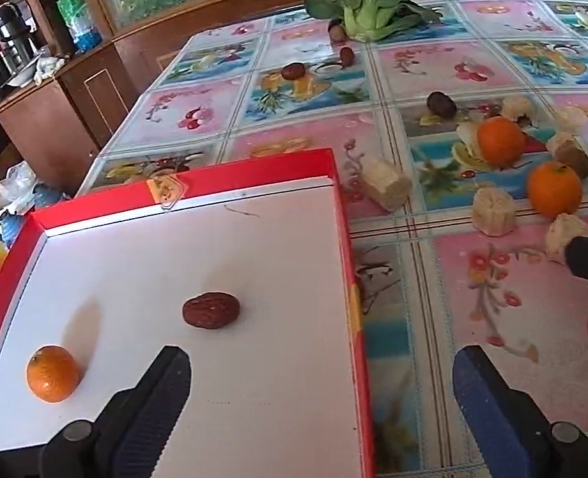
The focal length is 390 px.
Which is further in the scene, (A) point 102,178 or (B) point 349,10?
(B) point 349,10

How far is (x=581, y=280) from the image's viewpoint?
0.17 metres

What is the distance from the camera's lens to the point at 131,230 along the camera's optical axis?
28.0cm

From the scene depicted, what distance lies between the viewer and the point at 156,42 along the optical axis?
125.3cm

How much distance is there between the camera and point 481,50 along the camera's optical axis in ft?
1.22

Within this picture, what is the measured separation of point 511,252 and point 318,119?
205mm

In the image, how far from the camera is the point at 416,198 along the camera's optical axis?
24.4cm

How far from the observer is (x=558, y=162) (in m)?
0.20

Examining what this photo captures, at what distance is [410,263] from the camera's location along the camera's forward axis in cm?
21.1

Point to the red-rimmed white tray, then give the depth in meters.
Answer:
(347, 289), 0.187 meters

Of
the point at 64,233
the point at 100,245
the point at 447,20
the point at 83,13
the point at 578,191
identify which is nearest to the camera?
the point at 578,191

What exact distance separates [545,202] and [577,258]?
58 millimetres

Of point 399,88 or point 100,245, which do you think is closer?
point 100,245

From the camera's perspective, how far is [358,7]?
1.363 ft

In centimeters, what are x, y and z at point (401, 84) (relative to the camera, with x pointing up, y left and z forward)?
(14.9, -10.1, 34.9)

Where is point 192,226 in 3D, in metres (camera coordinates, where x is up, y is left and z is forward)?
(0.009, 0.070, 0.268)

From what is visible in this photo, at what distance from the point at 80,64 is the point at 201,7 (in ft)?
1.63

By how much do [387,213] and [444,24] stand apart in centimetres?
37.6
